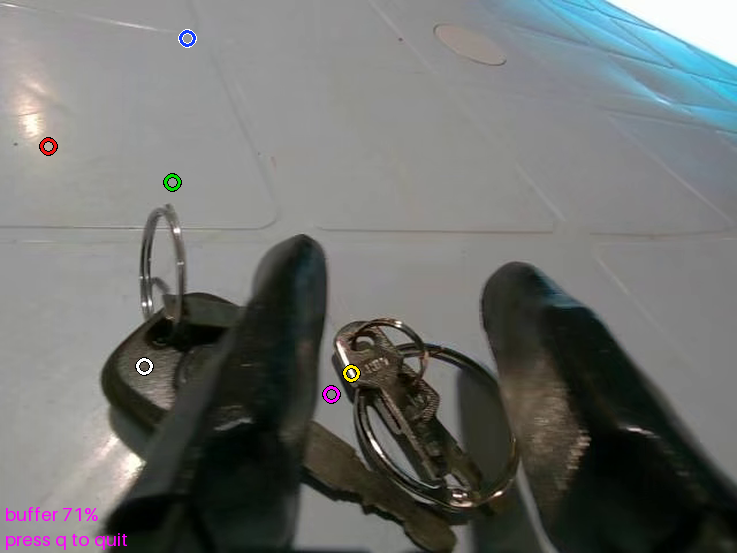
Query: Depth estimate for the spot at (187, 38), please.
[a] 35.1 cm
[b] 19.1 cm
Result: b
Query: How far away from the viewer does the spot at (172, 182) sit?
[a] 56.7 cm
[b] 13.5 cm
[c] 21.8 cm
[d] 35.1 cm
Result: b
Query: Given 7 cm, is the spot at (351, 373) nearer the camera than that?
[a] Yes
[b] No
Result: b
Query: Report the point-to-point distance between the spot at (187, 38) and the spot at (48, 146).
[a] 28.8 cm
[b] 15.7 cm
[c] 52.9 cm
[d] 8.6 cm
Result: d
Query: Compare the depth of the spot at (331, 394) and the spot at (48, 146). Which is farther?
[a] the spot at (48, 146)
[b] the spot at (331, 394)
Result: a
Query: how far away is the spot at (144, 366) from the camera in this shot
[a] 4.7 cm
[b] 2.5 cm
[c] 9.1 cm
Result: c
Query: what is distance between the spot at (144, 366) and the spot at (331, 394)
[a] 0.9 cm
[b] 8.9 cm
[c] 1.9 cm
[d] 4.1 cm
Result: d
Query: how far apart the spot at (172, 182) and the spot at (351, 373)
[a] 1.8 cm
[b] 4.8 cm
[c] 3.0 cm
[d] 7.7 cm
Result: d
